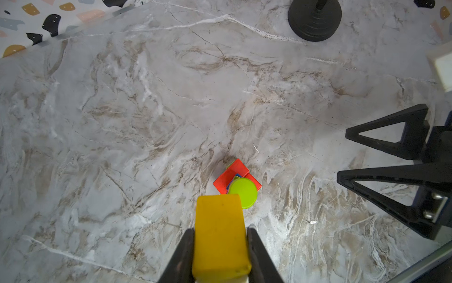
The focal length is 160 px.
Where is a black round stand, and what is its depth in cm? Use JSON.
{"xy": [314, 19], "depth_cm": 34.4}
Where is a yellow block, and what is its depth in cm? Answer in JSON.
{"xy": [219, 218], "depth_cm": 9.7}
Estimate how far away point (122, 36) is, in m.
0.357
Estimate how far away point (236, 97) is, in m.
0.337
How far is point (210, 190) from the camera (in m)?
0.309
